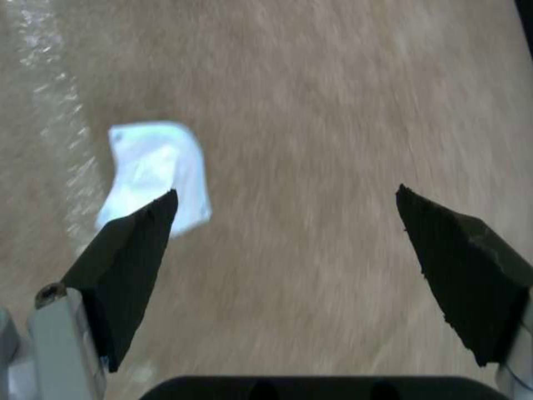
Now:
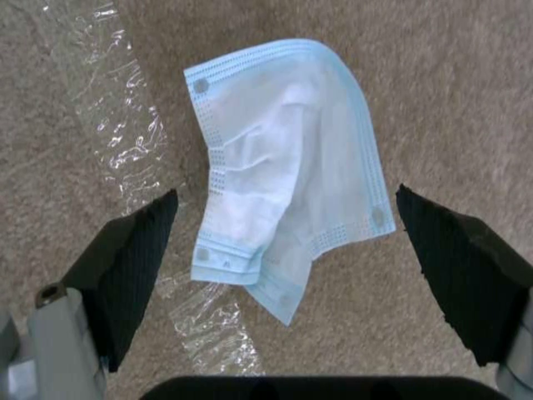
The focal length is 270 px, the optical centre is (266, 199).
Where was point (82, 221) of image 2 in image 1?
[36, 204]
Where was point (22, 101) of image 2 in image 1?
[13, 131]
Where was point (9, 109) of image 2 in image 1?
[4, 134]
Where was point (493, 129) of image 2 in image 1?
[314, 196]
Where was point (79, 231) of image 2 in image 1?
[32, 210]
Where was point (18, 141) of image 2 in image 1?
[5, 151]
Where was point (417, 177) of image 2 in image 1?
[263, 216]
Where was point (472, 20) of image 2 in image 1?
[297, 135]
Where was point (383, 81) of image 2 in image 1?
[240, 158]
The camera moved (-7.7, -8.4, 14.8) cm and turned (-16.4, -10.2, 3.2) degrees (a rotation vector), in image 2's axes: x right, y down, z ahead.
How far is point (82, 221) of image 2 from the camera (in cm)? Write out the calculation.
In image 1: (36, 204)
Lens distortion: small
Corrected for the turn = (36, 204) rotated by (16.4, 10.2, -3.2) degrees = (102, 140)
Shift in y = 140 - 221 = -81 px
Pixels from centre = 140 - 199 = -59 px
Depth = (focal length × move down - pixels from centre × move ahead) / shift = (270 × (-8.4) - (-59) × 14.8) / (-81) = (-2268 - (-873.2)) / (-81) = -1394.8 / (-81) = 17.2 cm
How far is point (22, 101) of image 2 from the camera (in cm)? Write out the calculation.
In image 1: (13, 131)
Lens distortion: small, but non-square pixels can throw off triangulation
Estimated depth ≈ 16.8 cm
